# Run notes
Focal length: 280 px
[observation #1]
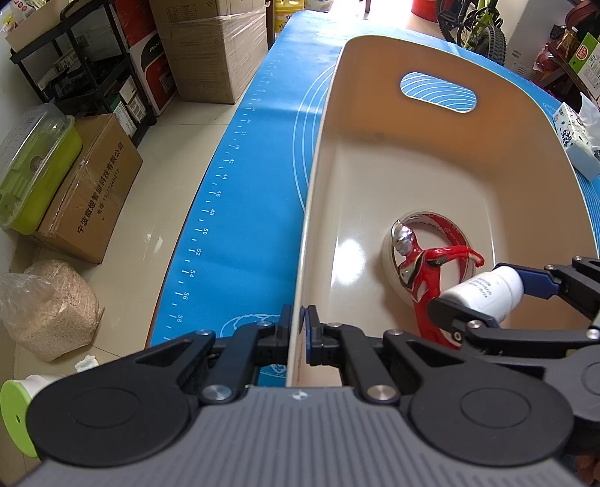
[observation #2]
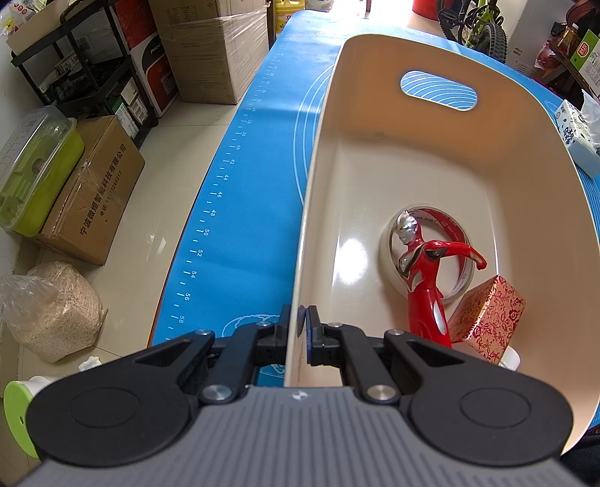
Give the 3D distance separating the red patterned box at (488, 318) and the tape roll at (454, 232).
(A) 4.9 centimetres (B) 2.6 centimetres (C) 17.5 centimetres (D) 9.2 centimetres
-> (D) 9.2 centimetres
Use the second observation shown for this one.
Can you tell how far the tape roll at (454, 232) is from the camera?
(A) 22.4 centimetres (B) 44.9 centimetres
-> (A) 22.4 centimetres
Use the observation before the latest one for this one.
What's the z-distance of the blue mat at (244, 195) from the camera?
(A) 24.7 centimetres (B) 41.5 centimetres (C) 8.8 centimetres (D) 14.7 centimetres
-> (A) 24.7 centimetres
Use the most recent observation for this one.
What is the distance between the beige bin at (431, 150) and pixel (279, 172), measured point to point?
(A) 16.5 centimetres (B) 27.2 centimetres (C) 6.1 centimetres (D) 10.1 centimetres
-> (A) 16.5 centimetres
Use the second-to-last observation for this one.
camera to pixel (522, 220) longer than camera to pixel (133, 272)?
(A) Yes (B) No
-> (B) No
